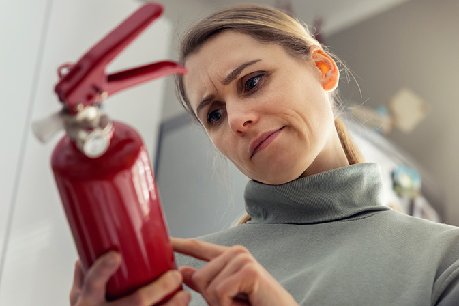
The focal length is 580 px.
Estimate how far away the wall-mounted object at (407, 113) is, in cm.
277.1
